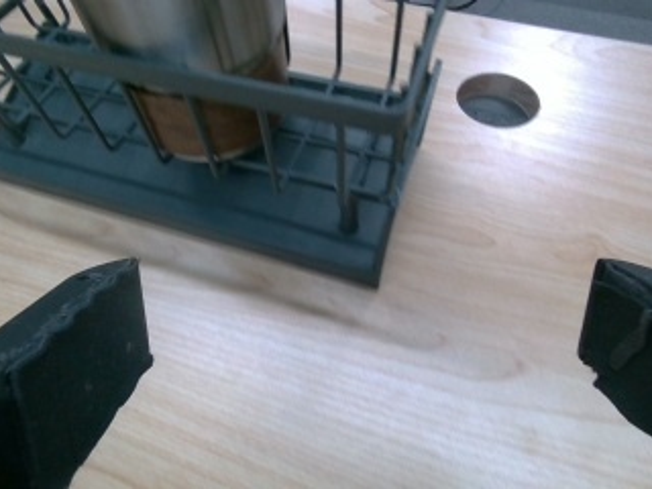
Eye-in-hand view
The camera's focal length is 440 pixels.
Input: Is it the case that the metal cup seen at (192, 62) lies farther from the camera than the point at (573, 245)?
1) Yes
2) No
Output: 2
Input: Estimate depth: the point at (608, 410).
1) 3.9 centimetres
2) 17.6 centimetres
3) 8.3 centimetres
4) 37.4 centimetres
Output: 2
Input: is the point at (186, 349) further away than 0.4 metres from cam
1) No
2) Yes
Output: 1
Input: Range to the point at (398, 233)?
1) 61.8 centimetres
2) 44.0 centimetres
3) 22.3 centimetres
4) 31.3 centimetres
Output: 3
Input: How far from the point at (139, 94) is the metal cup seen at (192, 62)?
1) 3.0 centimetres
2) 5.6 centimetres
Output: 1
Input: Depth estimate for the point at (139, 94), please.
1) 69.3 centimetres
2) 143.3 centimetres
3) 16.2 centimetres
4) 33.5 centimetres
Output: 3
